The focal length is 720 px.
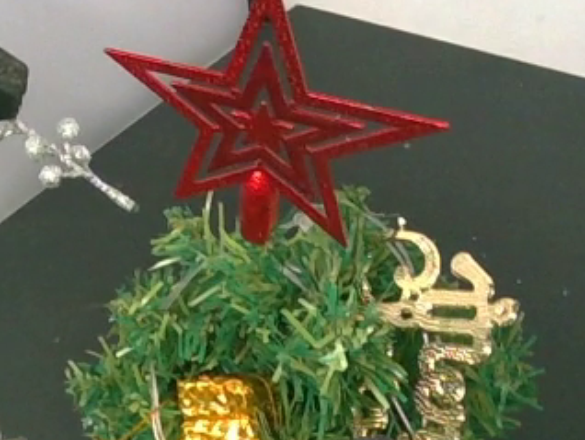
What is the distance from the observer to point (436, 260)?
0.900ft

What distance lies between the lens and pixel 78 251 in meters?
0.665

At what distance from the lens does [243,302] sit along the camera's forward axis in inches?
10.18

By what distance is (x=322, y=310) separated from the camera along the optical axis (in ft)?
0.835

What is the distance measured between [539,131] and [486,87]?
87 millimetres

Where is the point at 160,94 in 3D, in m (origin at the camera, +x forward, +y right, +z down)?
(0.200, -0.037, -0.035)

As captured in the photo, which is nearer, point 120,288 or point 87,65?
point 120,288

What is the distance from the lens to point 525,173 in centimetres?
69.5

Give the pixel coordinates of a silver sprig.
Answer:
[63,157]

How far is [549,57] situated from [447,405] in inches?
25.50

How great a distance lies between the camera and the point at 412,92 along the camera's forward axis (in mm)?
801

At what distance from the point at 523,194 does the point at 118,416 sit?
49.0cm

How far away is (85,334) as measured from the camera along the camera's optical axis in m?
0.593

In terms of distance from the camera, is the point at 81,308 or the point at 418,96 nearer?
the point at 81,308

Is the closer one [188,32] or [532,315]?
[532,315]

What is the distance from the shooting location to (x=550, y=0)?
0.765 metres

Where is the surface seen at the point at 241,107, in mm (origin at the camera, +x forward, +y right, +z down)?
(198, -14, -31)

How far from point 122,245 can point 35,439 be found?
0.206m
